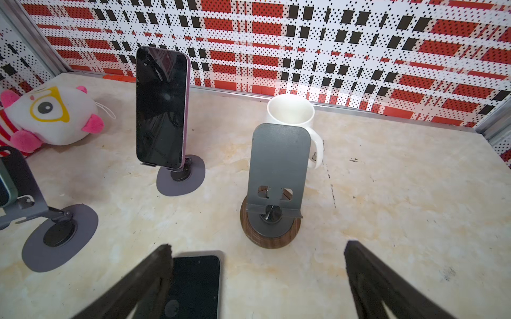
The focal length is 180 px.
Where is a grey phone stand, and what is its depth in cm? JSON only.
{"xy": [270, 215], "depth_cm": 26.5}
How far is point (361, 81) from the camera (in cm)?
44.7
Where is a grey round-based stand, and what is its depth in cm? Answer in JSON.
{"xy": [171, 187], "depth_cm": 30.3}
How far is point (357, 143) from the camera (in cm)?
37.7
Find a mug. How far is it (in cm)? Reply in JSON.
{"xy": [290, 110], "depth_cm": 33.8}
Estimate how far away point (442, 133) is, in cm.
40.4
